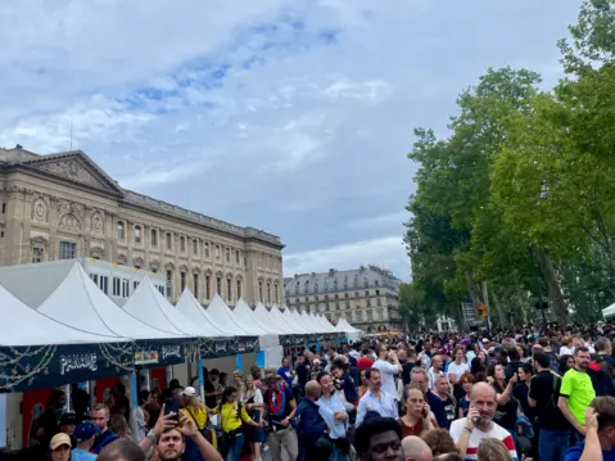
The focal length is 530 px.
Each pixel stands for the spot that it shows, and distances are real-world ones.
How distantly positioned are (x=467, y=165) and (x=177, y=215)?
108 feet

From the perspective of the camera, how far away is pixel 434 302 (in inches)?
2763

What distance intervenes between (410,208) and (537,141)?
21.6m

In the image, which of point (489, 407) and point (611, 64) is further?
point (611, 64)

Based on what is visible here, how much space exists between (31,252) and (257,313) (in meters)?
21.7

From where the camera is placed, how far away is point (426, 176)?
3942cm

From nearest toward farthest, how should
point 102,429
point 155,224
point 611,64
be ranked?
point 102,429 < point 611,64 < point 155,224

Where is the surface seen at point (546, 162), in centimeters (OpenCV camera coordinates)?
(1055, -301, 2382)

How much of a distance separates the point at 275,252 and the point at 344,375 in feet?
218

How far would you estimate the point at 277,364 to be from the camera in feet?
70.2

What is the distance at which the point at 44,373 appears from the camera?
7580 mm

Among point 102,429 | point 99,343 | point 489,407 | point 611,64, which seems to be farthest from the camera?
point 611,64

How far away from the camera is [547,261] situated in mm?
33968

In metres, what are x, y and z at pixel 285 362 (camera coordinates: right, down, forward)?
(-0.75, 4.50, 18.08)

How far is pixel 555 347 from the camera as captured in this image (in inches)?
524

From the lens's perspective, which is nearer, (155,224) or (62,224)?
(62,224)

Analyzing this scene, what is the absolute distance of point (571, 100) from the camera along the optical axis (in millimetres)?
19891

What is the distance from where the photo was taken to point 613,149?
18170 millimetres

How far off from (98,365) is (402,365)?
261 inches

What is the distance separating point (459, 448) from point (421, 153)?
36580 millimetres

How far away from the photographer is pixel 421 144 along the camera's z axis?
129ft

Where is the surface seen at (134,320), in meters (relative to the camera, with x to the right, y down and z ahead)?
(-3.97, 2.06, 12.06)

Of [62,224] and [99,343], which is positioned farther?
[62,224]
